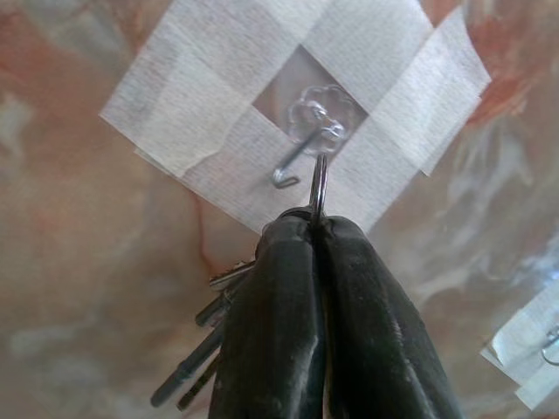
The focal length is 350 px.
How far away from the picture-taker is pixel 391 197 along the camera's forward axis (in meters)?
0.144

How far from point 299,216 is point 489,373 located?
0.184m

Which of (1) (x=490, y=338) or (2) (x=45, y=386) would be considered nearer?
(2) (x=45, y=386)

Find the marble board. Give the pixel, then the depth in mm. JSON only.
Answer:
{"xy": [88, 261], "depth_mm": 115}

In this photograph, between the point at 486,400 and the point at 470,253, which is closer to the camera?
the point at 470,253

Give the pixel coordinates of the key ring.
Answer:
(319, 188)

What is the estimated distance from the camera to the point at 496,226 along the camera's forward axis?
0.163m

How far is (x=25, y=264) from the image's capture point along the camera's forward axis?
0.357 ft

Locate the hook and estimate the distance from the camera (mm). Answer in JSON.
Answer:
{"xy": [292, 158], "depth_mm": 126}

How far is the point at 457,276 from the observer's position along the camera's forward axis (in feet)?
0.542

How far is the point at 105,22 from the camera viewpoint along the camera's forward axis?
0.314ft

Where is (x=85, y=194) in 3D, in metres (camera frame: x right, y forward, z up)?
(-0.059, 0.108, 0.004)

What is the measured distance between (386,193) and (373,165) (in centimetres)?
1.4

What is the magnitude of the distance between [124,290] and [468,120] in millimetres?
147

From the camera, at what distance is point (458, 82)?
0.135 meters

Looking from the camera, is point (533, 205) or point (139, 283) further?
point (533, 205)

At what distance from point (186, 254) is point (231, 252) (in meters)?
0.016

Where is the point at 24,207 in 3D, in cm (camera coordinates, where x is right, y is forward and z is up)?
(-7.5, 10.4, 0.0)

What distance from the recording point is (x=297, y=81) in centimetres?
11.7

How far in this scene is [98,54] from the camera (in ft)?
0.321
